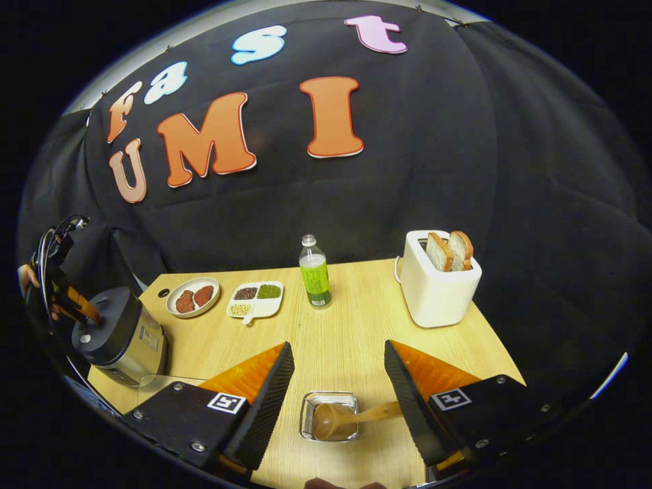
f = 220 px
Estimate the distance from the camera to pixel (424,360). Answer in inches.
Answer: ~3.8 inches.
Estimate the distance from the camera to pixel (276,352). Answer in inches.
Answer: ~4.8 inches.
Estimate the distance from the camera to pixel (324,210). Answer in inches.
Answer: ~25.7 inches.
Estimate the distance from the camera to pixel (204,263). Answer in inches.
Answer: ~30.4 inches.
Estimate the distance from the camera to pixel (511,210). Answer in inches.
Answer: ~19.9 inches.
